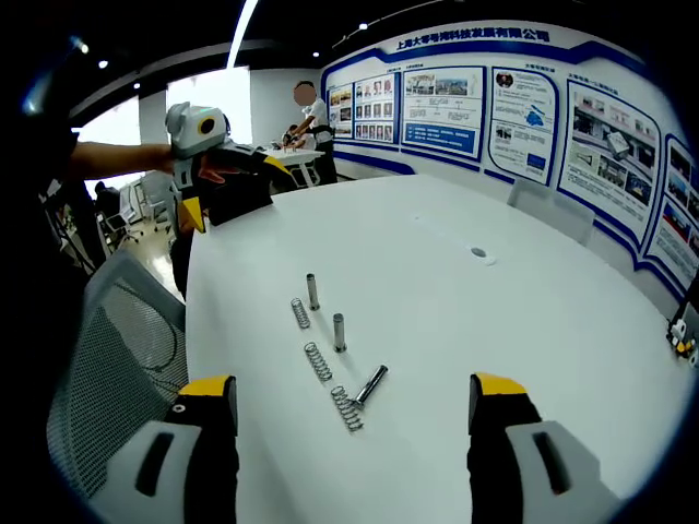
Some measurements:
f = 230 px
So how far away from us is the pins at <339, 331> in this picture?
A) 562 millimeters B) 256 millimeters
B
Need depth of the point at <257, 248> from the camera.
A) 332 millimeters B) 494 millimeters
B
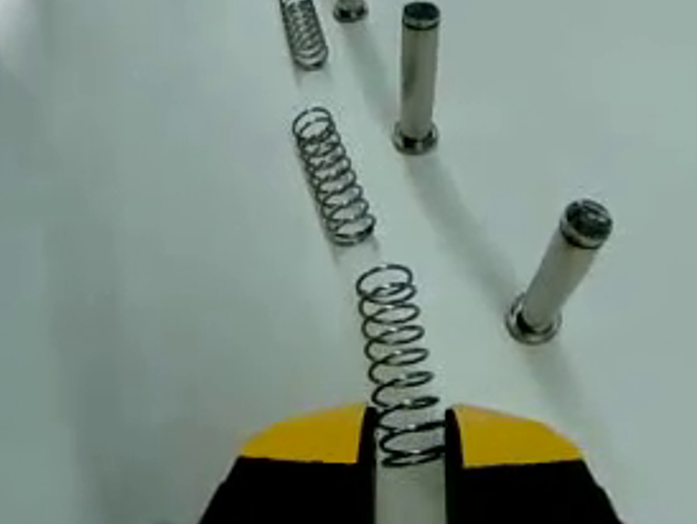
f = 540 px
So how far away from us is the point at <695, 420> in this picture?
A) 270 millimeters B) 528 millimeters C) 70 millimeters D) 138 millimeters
D
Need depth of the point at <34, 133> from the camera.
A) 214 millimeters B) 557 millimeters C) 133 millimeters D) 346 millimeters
A
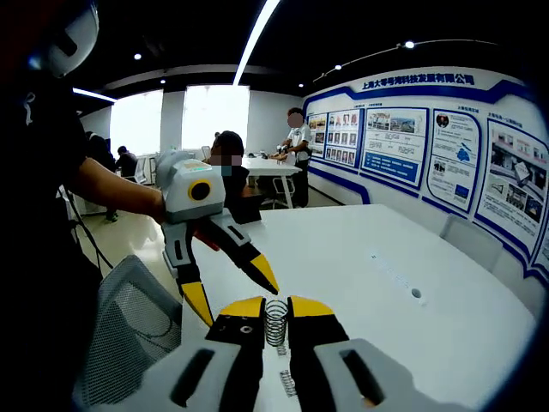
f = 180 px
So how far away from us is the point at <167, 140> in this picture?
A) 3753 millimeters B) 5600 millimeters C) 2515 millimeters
A
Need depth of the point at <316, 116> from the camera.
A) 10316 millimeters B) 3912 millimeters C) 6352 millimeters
B
